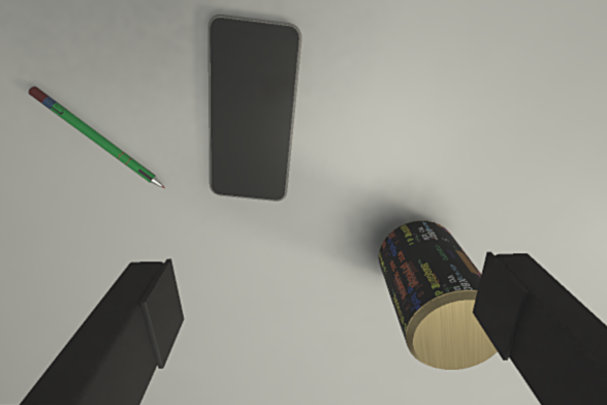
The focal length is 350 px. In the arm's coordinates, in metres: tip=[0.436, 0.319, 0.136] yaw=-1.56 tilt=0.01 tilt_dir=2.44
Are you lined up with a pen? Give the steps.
Pen: at (93, 135)
Spot straight below the gripper: (312, 126)
Gap right in the picture ≈ -0.178 m
Gap up in the picture ≈ -0.002 m
Picture right, in the arm's axes = (cos(yaw), sin(yaw)) = (cos(-1.56), sin(-1.56)) = (0.011, -1.000)
Picture up, in the arm's axes = (-sin(yaw), cos(yaw)) = (1.000, 0.011)
Move = gap right × picture right + gap up × picture up = -0.178 × (0.011, -1.000) + (-0.002) × (1.000, 0.011) = (-0.004, 0.178) m
Target = tip + move = (0.436, 0.319) + (-0.004, 0.178) = (0.432, 0.497) m
Distance to move = √((-0.004)² + 0.178²) = 0.178 m
Lined up (within 0.02 m)? 0.178 ≥ 0.02, so no
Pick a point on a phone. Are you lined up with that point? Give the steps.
Phone: at (251, 105)
Spot straight below the gripper: (312, 126)
Gap right in the picture ≈ -0.048 m
Gap up in the picture ≈ 0.019 m
Picture right, in the arm's axes = (cos(yaw), sin(yaw)) = (cos(-1.56), sin(-1.56)) = (0.011, -1.000)
Picture up, in the arm's axes = (-sin(yaw), cos(yaw)) = (1.000, 0.011)
Move = gap right × picture right + gap up × picture up = -0.048 × (0.011, -1.000) + 0.019 × (1.000, 0.011) = (0.018, 0.048) m
Target = tip + move = (0.436, 0.319) + (0.018, 0.048) = (0.454, 0.367) m
Distance to move = √(0.018² + 0.048²) = 0.051 m
Lined up (within 0.02 m)? 0.051 ≥ 0.02, so no
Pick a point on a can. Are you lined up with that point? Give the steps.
Can: at (435, 296)
Spot straight below the gripper: (312, 126)
Gap right in the picture ≈ 0.080 m
Gap up in the picture ≈ -0.094 m
Picture right, in the arm's axes = (cos(yaw), sin(yaw)) = (cos(-1.56), sin(-1.56)) = (0.011, -1.000)
Picture up, in the arm's axes = (-sin(yaw), cos(yaw)) = (1.000, 0.011)
Move = gap right × picture right + gap up × picture up = 0.080 × (0.011, -1.000) + (-0.094) × (1.000, 0.011) = (-0.093, -0.081) m
Target = tip + move = (0.436, 0.319) + (-0.093, -0.081) = (0.343, 0.238) m
Distance to move = √((-0.093)² + (-0.081)²) = 0.123 m
Lined up (within 0.02 m)? 0.123 ≥ 0.02, so no
